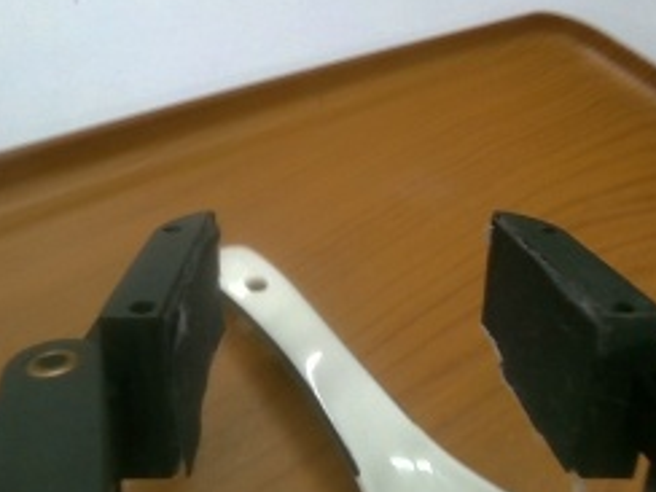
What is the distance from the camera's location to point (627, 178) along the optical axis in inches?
9.91

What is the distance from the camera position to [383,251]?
18.3 cm

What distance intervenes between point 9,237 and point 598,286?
0.139 metres

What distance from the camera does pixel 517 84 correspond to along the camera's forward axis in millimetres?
280

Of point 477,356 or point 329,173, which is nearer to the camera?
point 477,356

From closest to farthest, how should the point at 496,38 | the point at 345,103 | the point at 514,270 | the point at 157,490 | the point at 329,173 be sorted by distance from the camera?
the point at 514,270 < the point at 157,490 < the point at 329,173 < the point at 345,103 < the point at 496,38

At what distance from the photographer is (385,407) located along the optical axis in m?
0.121

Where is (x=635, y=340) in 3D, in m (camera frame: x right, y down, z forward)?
(0.032, 0.010, 0.063)

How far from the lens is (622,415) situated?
0.208ft

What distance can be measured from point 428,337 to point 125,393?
0.107 m

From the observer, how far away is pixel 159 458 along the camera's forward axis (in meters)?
0.077

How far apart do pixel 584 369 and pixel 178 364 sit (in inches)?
1.97

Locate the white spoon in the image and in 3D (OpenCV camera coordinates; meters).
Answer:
[358, 423], at (0.006, 0.035, 0.117)

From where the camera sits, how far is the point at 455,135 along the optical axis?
236 mm

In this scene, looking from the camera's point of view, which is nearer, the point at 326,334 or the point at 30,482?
the point at 30,482

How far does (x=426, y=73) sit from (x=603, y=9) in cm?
21.1

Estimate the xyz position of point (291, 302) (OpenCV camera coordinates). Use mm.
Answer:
(-9, 13, 139)

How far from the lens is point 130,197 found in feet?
0.550
